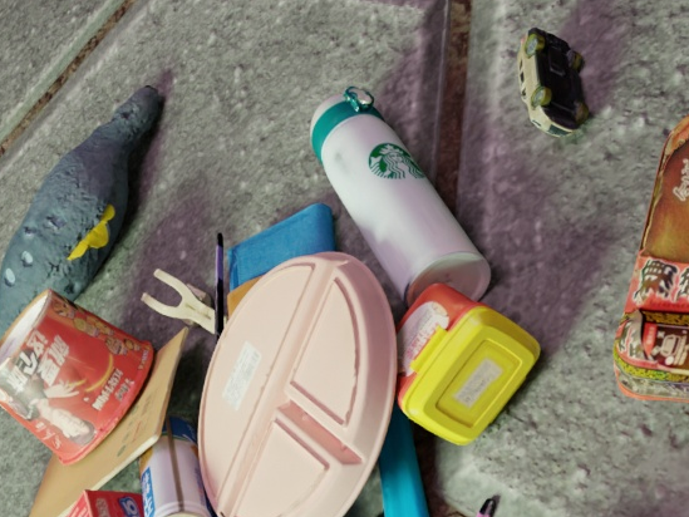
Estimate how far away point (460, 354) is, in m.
0.753
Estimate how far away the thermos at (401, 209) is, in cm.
88.8
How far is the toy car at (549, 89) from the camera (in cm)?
83.2
